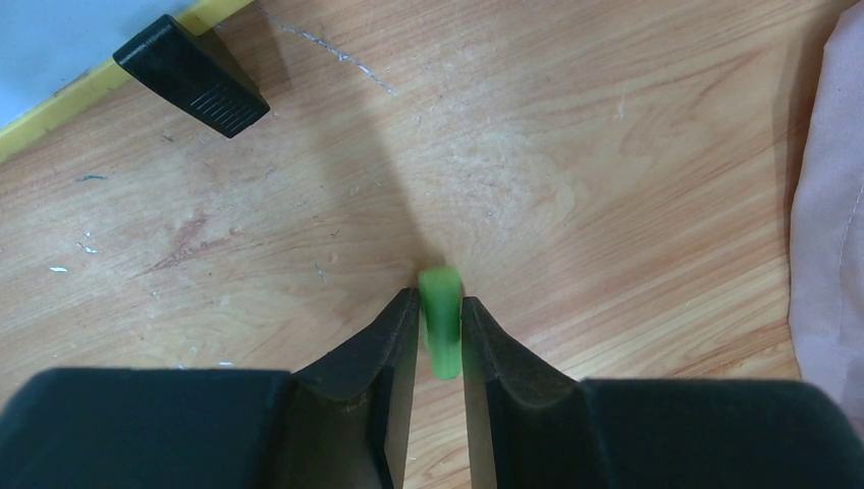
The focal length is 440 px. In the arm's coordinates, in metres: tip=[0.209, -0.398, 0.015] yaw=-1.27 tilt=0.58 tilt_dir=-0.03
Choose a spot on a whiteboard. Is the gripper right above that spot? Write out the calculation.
Whiteboard: at (61, 35)
Going straight down, the gripper lands at: (437, 303)
Gap right in the picture ≈ -0.076 m
Gap up in the picture ≈ 0.076 m
Picture right, in the arm's axes = (cos(yaw), sin(yaw)) = (cos(-1.27), sin(-1.27)) = (0.296, -0.955)
Picture up, in the arm's axes = (-sin(yaw), cos(yaw)) = (0.955, 0.296)
Move = gap right * picture right + gap up * picture up = -0.076 * (0.296, -0.955) + 0.076 * (0.955, 0.296) = (0.050, 0.095) m
Goal = tip + move = (0.209, -0.398) + (0.050, 0.095) = (0.259, -0.303) m
Length of the move = sqrt(0.050^2 + 0.095^2) = 0.107 m
Lined up (within 0.02 m)? 0.107 >= 0.02, so no
